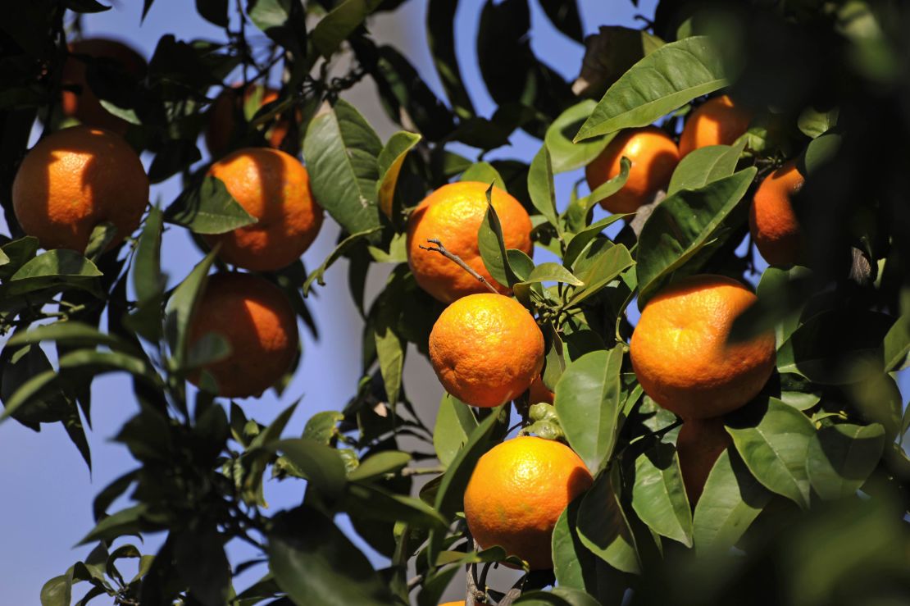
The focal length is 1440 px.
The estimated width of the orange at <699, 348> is 71 millimeters.
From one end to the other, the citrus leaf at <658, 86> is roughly 91 millimeters.
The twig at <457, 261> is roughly 3 millimeters across.
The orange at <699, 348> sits 714 millimeters from the camera.
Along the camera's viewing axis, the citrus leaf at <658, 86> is 790 millimeters out.
